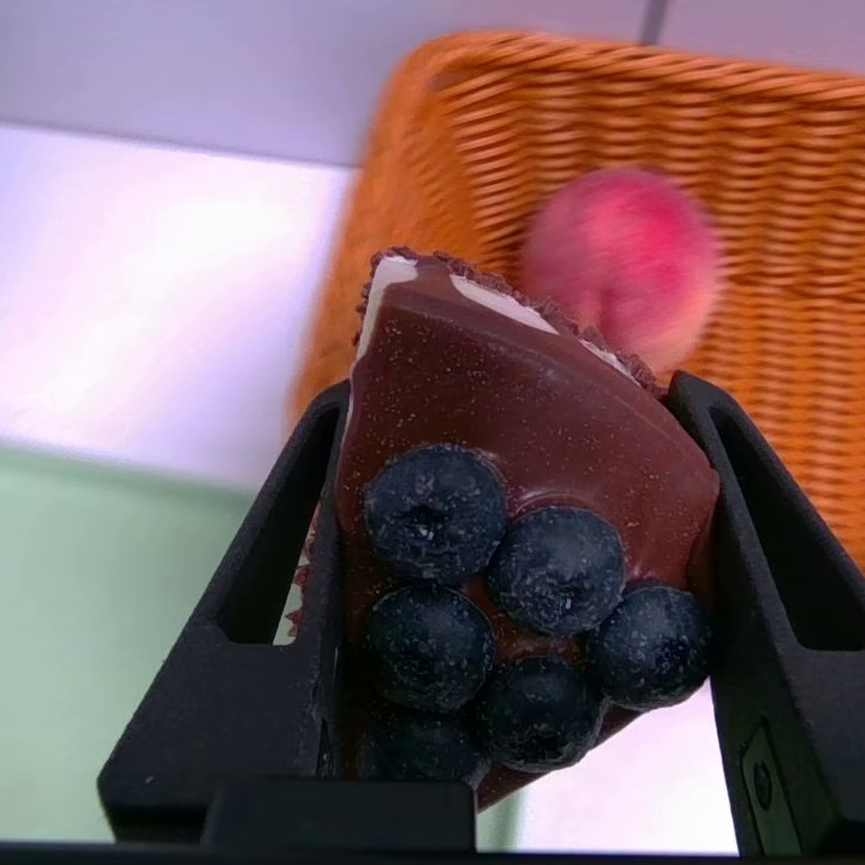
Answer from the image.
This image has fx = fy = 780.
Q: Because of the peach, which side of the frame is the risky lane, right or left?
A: Right
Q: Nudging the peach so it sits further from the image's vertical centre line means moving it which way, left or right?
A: Right
